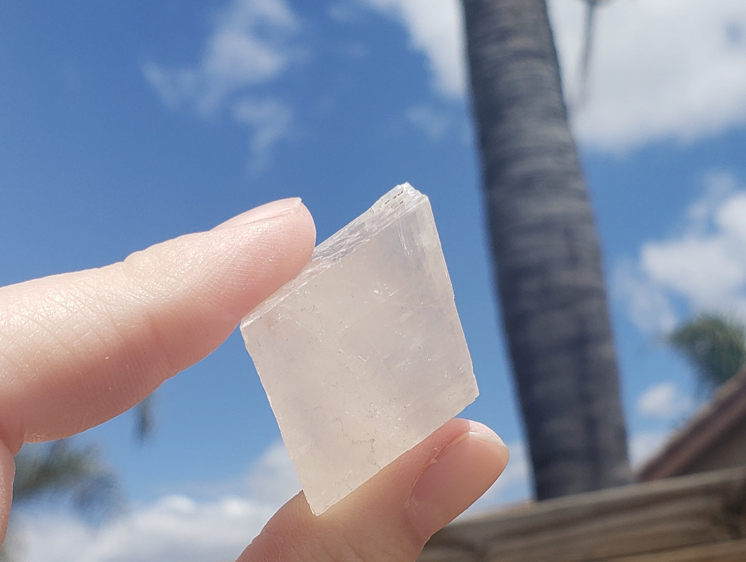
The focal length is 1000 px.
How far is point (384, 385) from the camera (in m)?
0.124
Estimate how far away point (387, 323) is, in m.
0.125
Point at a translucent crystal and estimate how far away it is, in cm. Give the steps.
Pixel: (364, 349)
Endpoints: (317, 512), (409, 186)
Span in pixels = √((409 - 317)² + (512 - 186)²) = 339 px
Real span ≈ 4.2 cm
Depth = focal length × real span / span in pixels = 1000 × 4.2 / 339 = 12.4 cm
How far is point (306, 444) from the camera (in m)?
0.124
